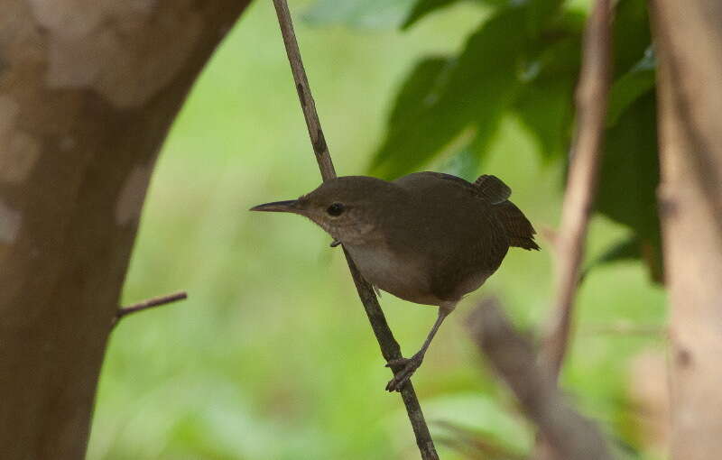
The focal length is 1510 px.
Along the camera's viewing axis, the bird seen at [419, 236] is fifty-three centimetres out.
